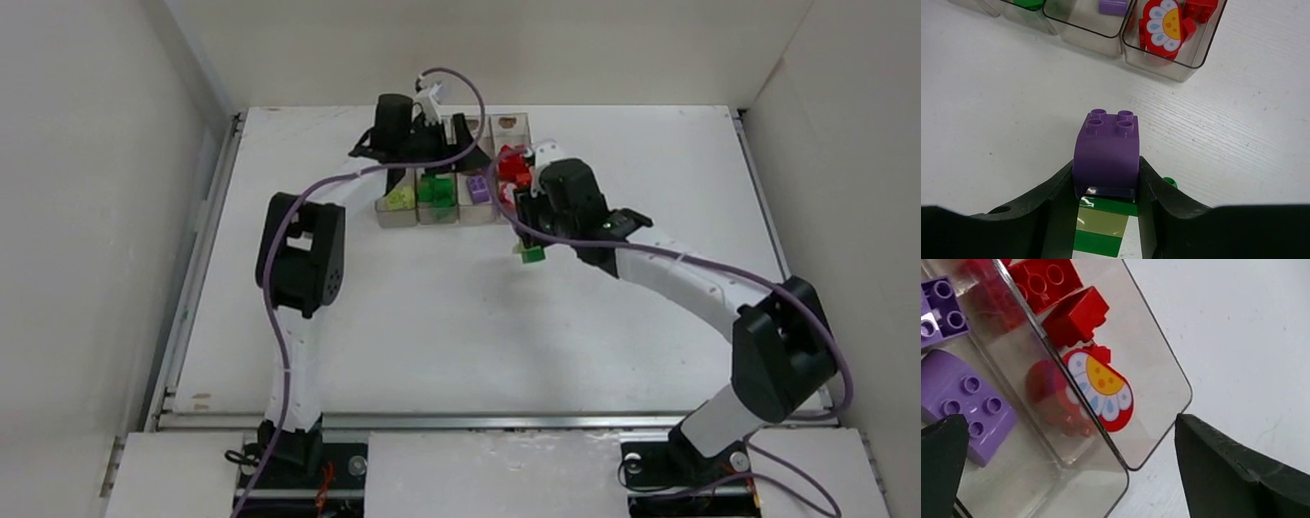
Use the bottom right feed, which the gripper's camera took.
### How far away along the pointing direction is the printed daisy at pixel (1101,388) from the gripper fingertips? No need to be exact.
about 7 cm

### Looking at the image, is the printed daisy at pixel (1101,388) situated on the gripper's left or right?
right

